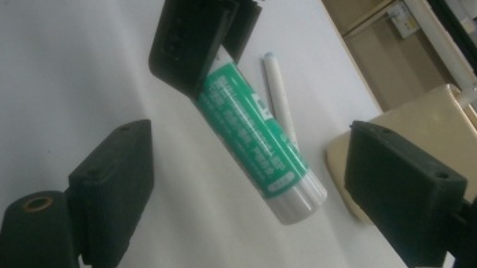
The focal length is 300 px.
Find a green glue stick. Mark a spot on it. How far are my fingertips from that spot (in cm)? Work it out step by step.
Where the fingertips would meet: at (245, 135), depth ≈ 11.2 cm
Green glue stick: at (239, 118), depth ≈ 11.9 cm
Ahead = object depth − fingertip depth = 11.9 − 11.2 = 0.7 cm
Right of the fingertips ≈ -0.2 cm
Down from the fingertips ≈ -0.6 cm
Total distance = √(ahead² + right² + down²) = √(0.7² + (-0.2)² + (-0.6)²) = 0.9 cm
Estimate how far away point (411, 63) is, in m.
1.49
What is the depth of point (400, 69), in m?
1.53
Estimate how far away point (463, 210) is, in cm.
6.7
